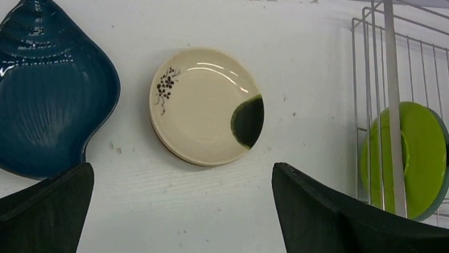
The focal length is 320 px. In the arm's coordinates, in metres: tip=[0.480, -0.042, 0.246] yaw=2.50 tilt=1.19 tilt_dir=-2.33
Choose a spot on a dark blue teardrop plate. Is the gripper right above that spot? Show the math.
Dark blue teardrop plate: pixel (35, 85)
Going straight down, the gripper lands at: (131, 204)
Error right in the picture ≈ -0.114 m
Error up in the picture ≈ 0.119 m
Picture right, in the arm's axes = (cos(yaw), sin(yaw)) = (cos(2.50), sin(2.50)) = (-0.801, 0.598)
Picture up, in the arm's axes = (-sin(yaw), cos(yaw)) = (-0.598, -0.801)
Move = error right × picture right + error up × picture up = -0.114 × (-0.801, 0.598) + 0.119 × (-0.598, -0.801) = (0.020, -0.163) m
Goal = tip + move = (0.480, -0.042) + (0.020, -0.163) = (0.500, -0.205) m
Distance to move = √(0.020² + (-0.163)²) = 0.164 m
Lined up (within 0.02 m)? 0.164 ≥ 0.02, so no
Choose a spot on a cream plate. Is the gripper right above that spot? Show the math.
Cream plate: pixel (203, 106)
Going straight down, the gripper lands at: (131, 204)
Error right in the picture ≈ 0.082 m
Error up in the picture ≈ 0.122 m
Picture right, in the arm's axes = (cos(yaw), sin(yaw)) = (cos(2.50), sin(2.50)) = (-0.801, 0.598)
Picture up, in the arm's axes = (-sin(yaw), cos(yaw)) = (-0.598, -0.801)
Move = error right × picture right + error up × picture up = 0.082 × (-0.801, 0.598) + 0.122 × (-0.598, -0.801) = (-0.139, -0.049) m
Goal = tip + move = (0.480, -0.042) + (-0.139, -0.049) = (0.341, -0.091) m
Distance to move = √((-0.139)² + (-0.049)²) = 0.147 m
Lined up (within 0.02 m)? 0.147 ≥ 0.02, so no
